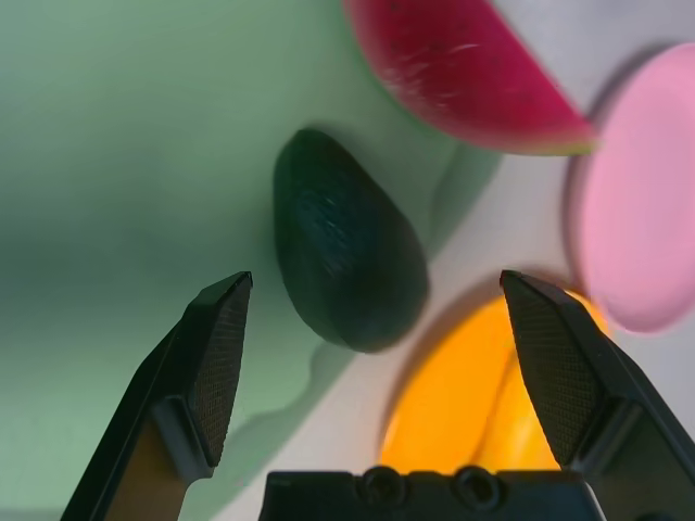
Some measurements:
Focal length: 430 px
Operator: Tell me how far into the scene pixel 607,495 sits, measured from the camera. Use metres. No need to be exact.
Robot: 0.08
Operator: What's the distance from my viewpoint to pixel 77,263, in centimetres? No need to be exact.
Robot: 14
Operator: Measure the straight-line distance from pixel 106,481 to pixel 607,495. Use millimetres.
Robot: 90
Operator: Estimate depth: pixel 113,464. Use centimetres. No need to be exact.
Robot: 7
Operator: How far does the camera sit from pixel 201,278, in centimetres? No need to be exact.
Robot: 16
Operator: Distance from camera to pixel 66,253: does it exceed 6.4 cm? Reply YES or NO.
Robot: YES
